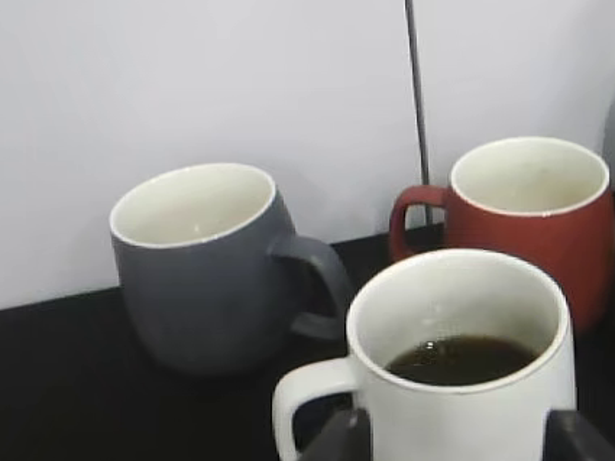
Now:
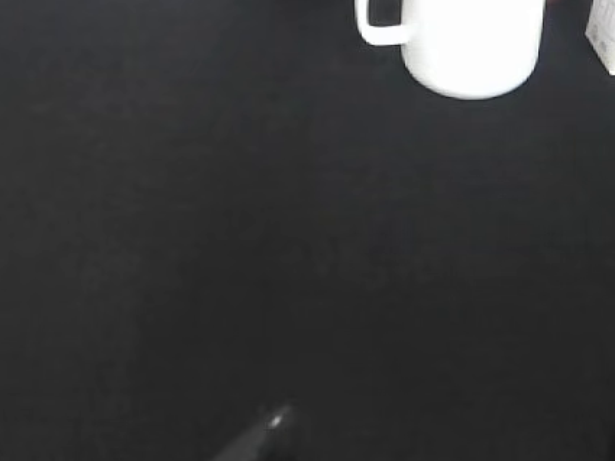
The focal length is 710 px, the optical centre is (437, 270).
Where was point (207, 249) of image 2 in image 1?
out of view
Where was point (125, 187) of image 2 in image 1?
out of view
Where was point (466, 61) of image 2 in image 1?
out of view
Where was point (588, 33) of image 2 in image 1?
out of view
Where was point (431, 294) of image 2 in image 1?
out of view
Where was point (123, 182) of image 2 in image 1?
out of view
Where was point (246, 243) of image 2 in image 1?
out of view
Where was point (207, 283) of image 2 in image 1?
out of view
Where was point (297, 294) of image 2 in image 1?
out of view
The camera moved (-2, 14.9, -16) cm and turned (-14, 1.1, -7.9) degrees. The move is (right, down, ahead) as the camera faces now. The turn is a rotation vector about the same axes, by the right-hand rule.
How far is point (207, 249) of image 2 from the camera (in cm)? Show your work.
In image 1: out of view, so can't triangulate
Estimated depth ~ 36.1 cm
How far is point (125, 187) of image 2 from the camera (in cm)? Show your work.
In image 1: out of view, so can't triangulate
Estimated depth ~ 38.6 cm
